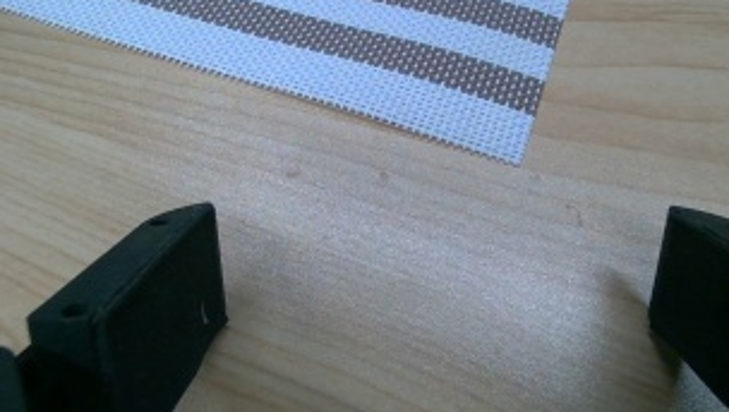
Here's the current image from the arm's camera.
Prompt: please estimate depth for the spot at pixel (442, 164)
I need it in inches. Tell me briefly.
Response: Looking through the camera, the spot at pixel (442, 164) is about 4.6 inches away.

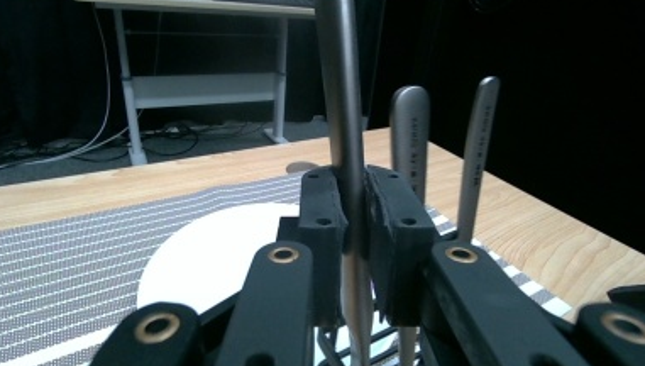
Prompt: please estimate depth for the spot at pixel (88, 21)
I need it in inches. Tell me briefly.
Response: Looking through the camera, the spot at pixel (88, 21) is about 62.4 inches away.

